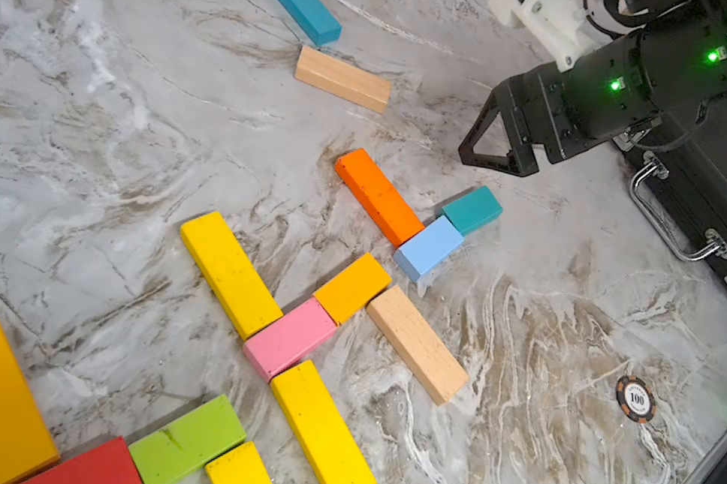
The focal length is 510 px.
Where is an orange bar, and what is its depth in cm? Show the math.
Location: (378, 196)
Edge pixels: (345, 155), (410, 237)
Size in the image = √((410 - 345)² + (237 - 155)²) = 105 px
True size ≈ 8.7 cm
Depth = focal length · true size / size in the image = 510 · 8.7 / 105 = 42.3 cm
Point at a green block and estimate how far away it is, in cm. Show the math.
Location: (203, 434)
Edge pixels: (174, 421), (201, 468)
Size in the image = √((201 - 174)² + (468 - 421)²) = 54 px
True size ≈ 3.1 cm
Depth = focal length · true size / size in the image = 510 · 3.1 / 54 = 29.3 cm
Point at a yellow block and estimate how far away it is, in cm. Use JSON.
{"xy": [237, 475], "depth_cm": 30.1}
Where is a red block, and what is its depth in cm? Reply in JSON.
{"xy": [98, 478], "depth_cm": 27.6}
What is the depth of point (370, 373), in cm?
37.4
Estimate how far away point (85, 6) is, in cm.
42.4
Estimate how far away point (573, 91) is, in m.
0.363
